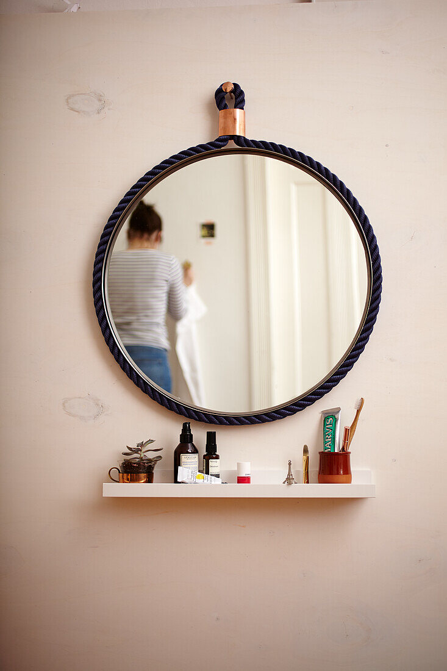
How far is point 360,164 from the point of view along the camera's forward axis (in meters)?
1.23

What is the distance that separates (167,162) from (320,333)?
519mm

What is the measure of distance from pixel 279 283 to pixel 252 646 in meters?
0.78

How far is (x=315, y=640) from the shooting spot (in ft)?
3.73

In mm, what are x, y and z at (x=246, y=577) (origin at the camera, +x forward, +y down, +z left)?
(1158, 522, -50)

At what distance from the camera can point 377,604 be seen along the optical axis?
3.73 feet

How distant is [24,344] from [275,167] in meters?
0.70

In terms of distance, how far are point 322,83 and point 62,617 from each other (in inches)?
52.7

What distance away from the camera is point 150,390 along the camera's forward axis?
3.88ft

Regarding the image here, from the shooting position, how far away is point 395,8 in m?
1.25

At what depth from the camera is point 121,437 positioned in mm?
1204

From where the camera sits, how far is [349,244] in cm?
119

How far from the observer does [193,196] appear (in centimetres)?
122

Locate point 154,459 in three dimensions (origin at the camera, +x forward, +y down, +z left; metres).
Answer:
(1.13, 0.26, 0.15)

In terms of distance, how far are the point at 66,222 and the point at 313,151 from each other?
1.96 feet

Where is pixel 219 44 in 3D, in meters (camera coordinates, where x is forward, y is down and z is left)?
(1.27, -0.69, 0.01)

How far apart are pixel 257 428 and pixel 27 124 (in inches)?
35.5

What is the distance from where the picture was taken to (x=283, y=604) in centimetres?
115
